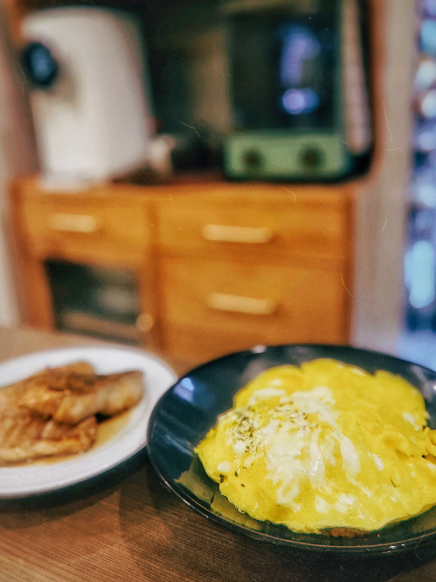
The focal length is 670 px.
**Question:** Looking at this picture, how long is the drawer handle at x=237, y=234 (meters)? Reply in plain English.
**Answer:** I make the drawer handle at x=237, y=234 about 0.12 m.

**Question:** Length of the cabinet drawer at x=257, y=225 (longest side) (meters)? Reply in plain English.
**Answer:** I'd put the cabinet drawer at x=257, y=225 at 0.33 m.

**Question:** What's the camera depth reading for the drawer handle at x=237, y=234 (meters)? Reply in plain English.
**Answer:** About 1.19 m.

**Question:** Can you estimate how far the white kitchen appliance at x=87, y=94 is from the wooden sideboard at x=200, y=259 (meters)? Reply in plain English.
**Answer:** Roughly 0.39 m in a straight line.

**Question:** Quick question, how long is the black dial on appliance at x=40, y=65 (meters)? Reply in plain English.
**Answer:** Roughly 0.09 m at its longest.

